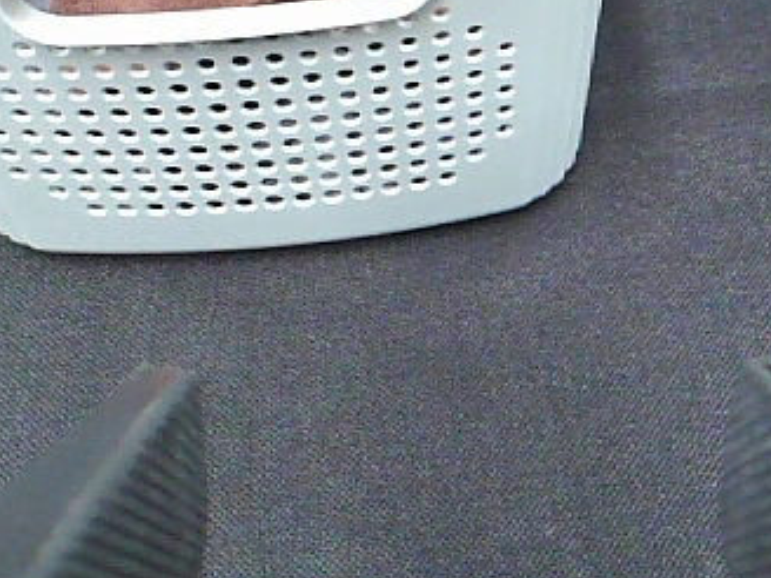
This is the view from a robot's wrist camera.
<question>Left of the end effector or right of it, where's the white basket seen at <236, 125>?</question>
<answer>Left</answer>
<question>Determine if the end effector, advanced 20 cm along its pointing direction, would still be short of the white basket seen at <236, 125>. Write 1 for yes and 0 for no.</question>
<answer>1</answer>
